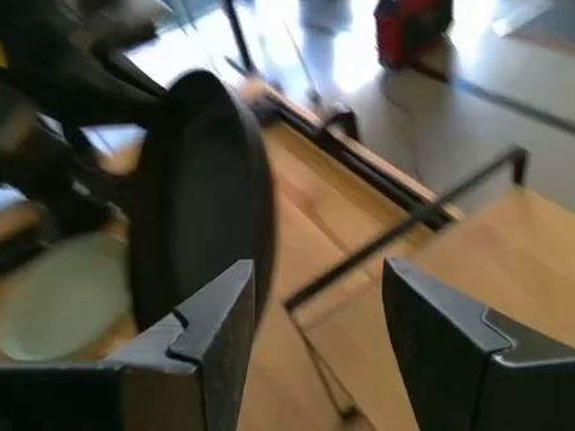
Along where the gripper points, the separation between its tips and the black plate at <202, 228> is 13.9 cm.
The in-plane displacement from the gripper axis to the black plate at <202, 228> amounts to 6.0 cm to the left and 4.8 cm down.
